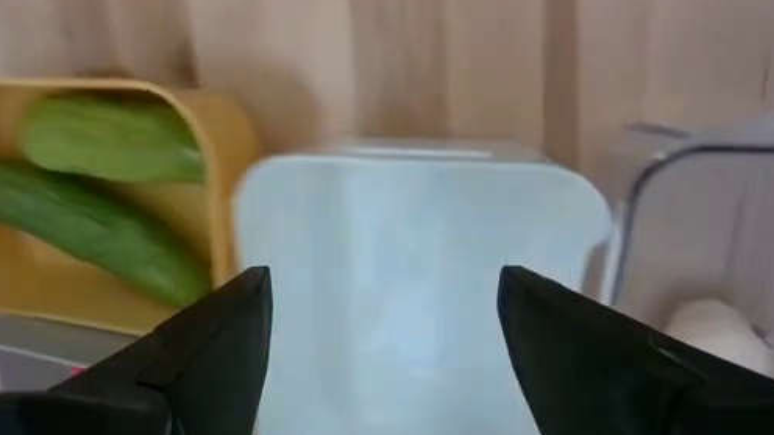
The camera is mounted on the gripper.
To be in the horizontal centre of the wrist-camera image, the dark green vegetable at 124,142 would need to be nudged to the right.
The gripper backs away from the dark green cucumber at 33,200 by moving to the right.
